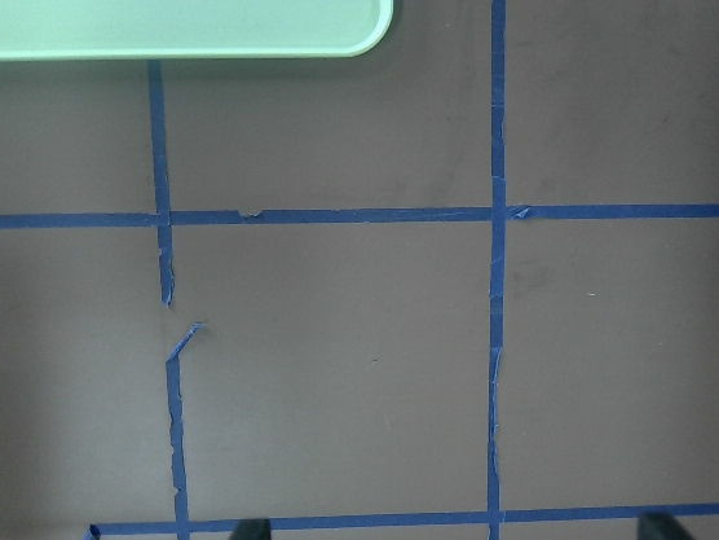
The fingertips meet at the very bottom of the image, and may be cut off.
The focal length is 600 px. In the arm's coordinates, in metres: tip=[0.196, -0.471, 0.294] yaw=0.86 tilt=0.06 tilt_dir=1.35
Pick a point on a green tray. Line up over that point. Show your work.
Green tray: pixel (29, 29)
Where the gripper would land: (405, 358)
Error right in the image ≈ -0.253 m
Error up in the image ≈ 0.237 m
Image right, in the arm's axes = (cos(yaw), sin(yaw)) = (cos(0.86), sin(0.86)) = (0.652, 0.758)
Image up, in the arm's axes = (-sin(yaw), cos(yaw)) = (-0.758, 0.652)
Move = error right × image right + error up × image up = -0.253 × (0.652, 0.758) + 0.237 × (-0.758, 0.652) = (-0.345, -0.037) m
New position = tip + move = (0.196, -0.471) + (-0.345, -0.037) = (-0.149, -0.508) m
Length of the move = √((-0.345)² + (-0.037)²) = 0.347 m
Lined up already (within 0.02 m)? 0.347 ≥ 0.02, so no
